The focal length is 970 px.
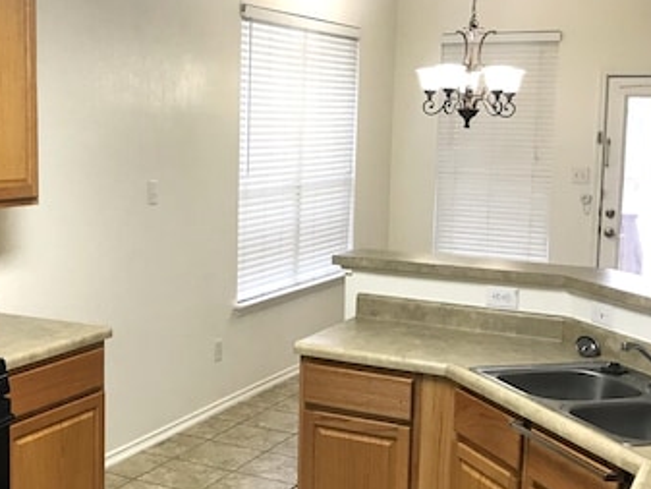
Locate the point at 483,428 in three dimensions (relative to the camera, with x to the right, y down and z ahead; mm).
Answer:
(469, 549, 2973)

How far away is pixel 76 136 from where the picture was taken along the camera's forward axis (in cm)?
409

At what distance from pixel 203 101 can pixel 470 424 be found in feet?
8.54

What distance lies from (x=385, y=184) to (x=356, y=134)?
2.45 feet

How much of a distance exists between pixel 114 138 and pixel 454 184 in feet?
11.9

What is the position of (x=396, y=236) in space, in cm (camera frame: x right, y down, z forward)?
(55, -6, 761)

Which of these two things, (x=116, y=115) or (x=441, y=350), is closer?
(x=441, y=350)

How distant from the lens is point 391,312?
384 centimetres

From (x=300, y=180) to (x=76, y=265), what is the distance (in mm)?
2260

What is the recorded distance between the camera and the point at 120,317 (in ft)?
14.7

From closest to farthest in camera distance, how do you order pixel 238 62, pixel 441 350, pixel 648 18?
pixel 441 350 < pixel 238 62 < pixel 648 18

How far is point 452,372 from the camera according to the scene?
3118 millimetres

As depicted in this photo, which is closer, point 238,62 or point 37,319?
point 37,319

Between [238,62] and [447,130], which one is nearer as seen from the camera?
[238,62]

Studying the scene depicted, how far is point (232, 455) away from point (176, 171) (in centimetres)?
143

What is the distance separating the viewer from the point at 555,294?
3.56 metres

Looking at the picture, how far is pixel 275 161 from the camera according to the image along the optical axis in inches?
230

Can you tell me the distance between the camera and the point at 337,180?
6685 millimetres

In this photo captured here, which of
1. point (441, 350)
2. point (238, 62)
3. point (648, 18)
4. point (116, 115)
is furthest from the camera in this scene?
point (648, 18)

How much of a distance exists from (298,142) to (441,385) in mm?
3172

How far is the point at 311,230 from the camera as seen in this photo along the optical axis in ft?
21.0

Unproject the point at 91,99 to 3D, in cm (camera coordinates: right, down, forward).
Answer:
(-102, -64, 418)

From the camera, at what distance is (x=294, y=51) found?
234 inches
